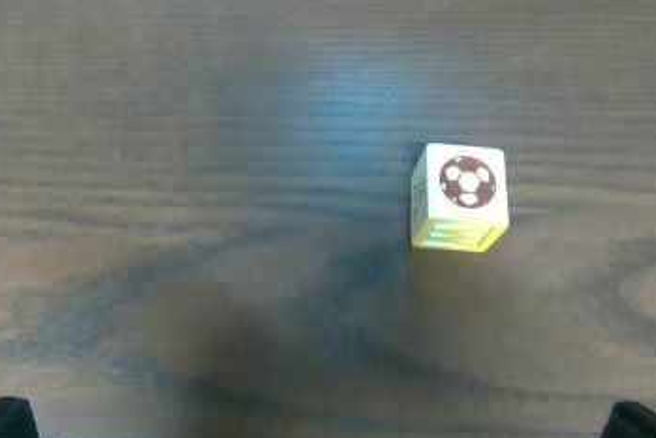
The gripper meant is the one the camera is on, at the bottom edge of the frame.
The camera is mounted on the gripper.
Query: What's the distance from the claw tips to the soccer-ball block seen at <461, 198>? Measure in m. Just the number.
Result: 0.141
